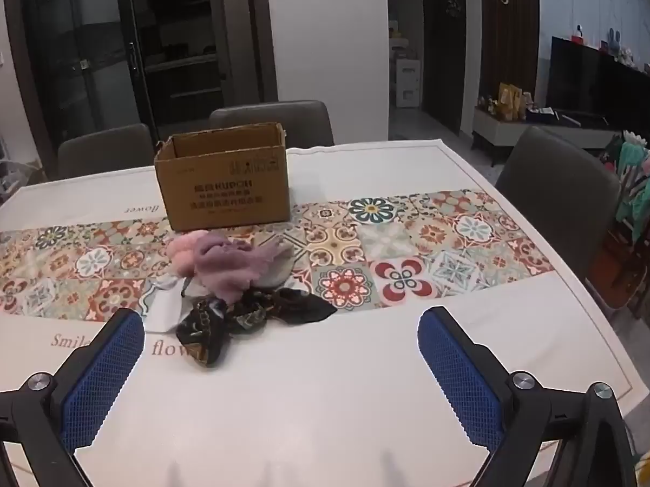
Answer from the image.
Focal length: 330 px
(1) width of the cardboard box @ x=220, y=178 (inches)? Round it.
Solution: To fit around the cardboard box @ x=220, y=178, the fingers should spread 9 inches.
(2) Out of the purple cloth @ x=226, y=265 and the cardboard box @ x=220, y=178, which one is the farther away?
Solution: In terms of distance to the camera, between the purple cloth @ x=226, y=265 and the cardboard box @ x=220, y=178 the larger belongs to the cardboard box.
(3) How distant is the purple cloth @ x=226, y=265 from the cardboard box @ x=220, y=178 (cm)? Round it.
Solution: distance from the cardboard box @ x=220, y=178 to the purple cloth @ x=226, y=265 is roughly 18 centimeters
